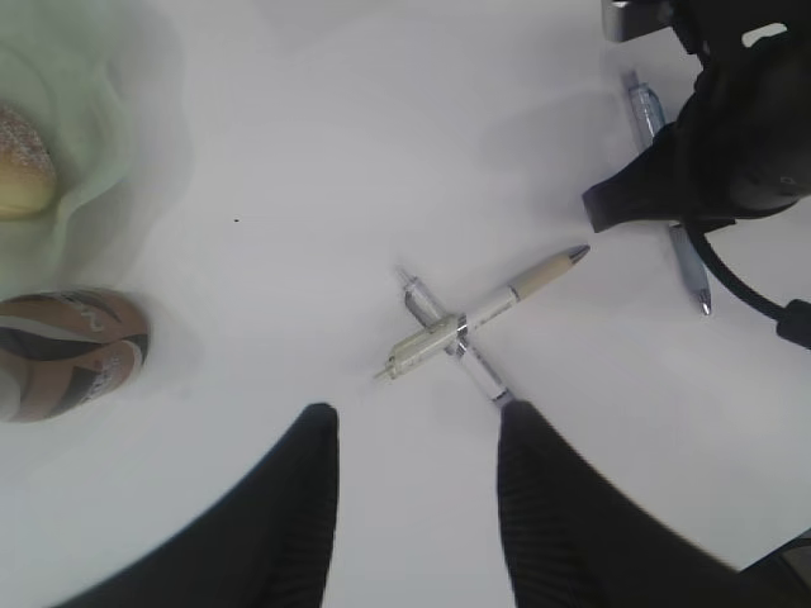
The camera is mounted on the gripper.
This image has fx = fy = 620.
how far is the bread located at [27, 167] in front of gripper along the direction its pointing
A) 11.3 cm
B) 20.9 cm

B

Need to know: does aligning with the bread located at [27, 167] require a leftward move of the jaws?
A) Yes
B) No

A

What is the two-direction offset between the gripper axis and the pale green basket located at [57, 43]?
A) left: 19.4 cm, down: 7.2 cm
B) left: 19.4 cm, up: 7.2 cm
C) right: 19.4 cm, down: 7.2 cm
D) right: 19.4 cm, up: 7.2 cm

B

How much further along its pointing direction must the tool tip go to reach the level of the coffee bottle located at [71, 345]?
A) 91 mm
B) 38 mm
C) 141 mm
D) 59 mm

C

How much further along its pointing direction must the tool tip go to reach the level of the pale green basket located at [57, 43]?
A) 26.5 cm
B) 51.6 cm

A

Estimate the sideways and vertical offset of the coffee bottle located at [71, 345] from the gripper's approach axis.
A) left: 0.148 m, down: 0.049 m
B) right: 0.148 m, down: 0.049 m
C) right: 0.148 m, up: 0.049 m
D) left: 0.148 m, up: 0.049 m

A

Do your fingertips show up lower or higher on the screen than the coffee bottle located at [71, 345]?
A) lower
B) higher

A

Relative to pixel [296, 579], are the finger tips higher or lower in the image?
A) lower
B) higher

B

